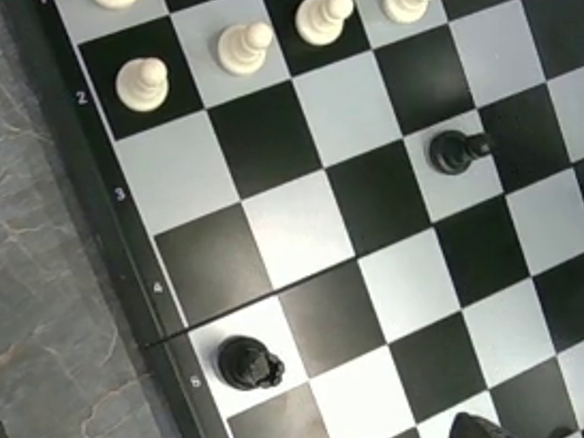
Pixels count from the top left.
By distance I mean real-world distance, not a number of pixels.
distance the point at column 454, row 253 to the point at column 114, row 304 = 12.1 cm
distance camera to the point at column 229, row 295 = 27.4 cm
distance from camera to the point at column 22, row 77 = 27.2 cm
